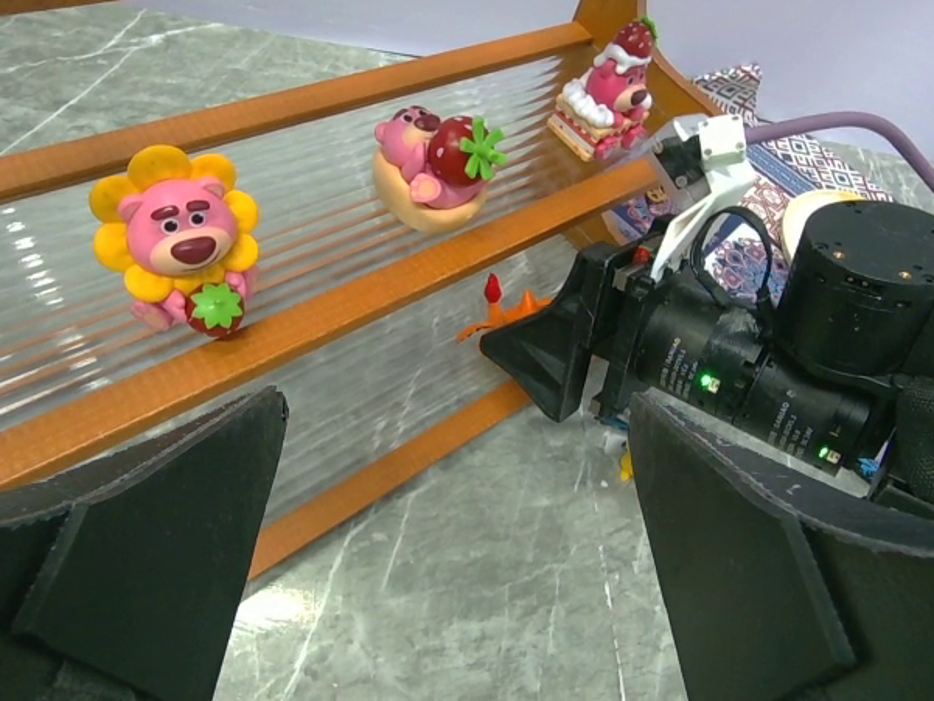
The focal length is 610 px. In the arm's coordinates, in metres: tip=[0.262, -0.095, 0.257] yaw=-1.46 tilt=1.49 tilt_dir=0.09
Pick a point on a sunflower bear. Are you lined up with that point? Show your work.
Sunflower bear: pixel (176, 218)
Spot straight below the gripper: (357, 602)
Error right in the picture ≈ -0.093 m
Error up in the picture ≈ 0.081 m
Picture right, in the arm's axes = (cos(yaw), sin(yaw)) = (cos(-1.46), sin(-1.46)) = (0.111, -0.994)
Picture up, in the arm's axes = (-sin(yaw), cos(yaw)) = (0.994, 0.111)
Move = error right · picture right + error up · picture up = -0.093 · (0.111, -0.994) + 0.081 · (0.994, 0.111) = (0.070, 0.101) m
Target = tip + move = (0.262, -0.095) + (0.070, 0.101) = (0.332, 0.006) m
Distance to move = √(0.070² + 0.101²) = 0.123 m
Lined up (within 0.02 m)? 0.123 ≥ 0.02, so no
